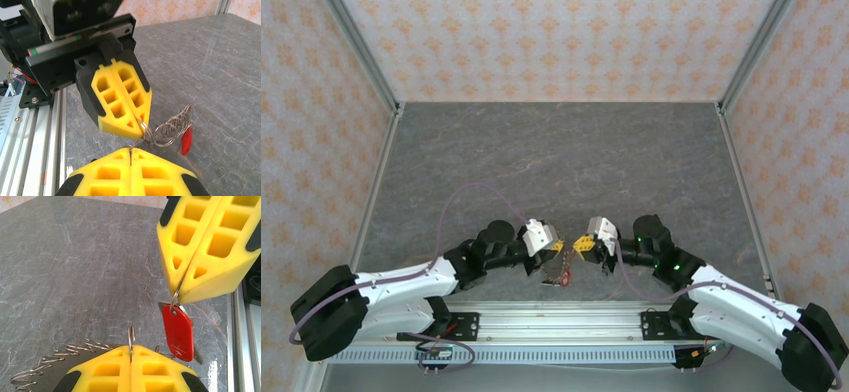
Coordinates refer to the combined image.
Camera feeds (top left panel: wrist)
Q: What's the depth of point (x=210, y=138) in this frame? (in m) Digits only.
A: 0.269
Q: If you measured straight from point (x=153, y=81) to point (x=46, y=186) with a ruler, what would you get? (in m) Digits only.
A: 0.288
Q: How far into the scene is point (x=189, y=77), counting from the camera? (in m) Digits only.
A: 0.388
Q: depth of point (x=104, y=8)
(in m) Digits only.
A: 0.096
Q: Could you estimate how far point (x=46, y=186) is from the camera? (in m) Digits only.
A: 0.228
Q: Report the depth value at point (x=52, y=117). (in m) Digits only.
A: 0.321
